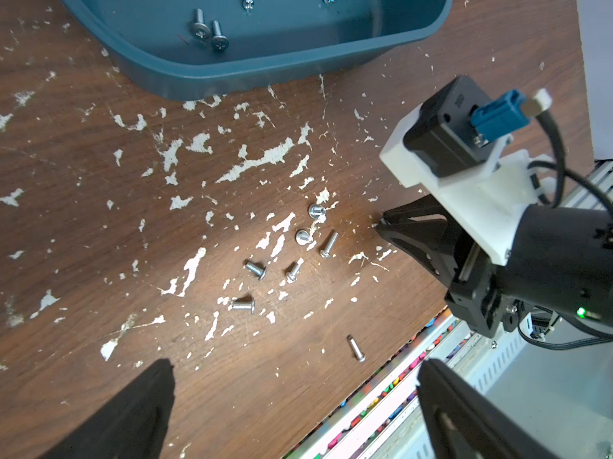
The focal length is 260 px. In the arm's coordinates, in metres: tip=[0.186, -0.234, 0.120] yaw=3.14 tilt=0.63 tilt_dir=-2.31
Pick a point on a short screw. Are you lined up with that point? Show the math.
Short screw: at (250, 265)
Where the gripper would land if it went straight down: (229, 296)
Offset right in the image ≈ 0.015 m
Offset up in the image ≈ 0.021 m
Image right, in the arm's axes = (cos(yaw), sin(yaw)) = (cos(3.14), sin(3.14)) = (-1.000, 0.002)
Image up, in the arm's axes = (-sin(yaw), cos(yaw)) = (-0.002, -1.000)
Move = offset right × image right + offset up × image up = 0.015 × (-1.000, 0.002) + 0.021 × (-0.002, -1.000) = (-0.015, -0.021) m
New position = tip + move = (0.186, -0.234) + (-0.015, -0.021) = (0.171, -0.255) m
Distance to move = √((-0.015)² + (-0.021)²) = 0.026 m
Lined up (within 0.02 m)? 0.026 ≥ 0.02, so no
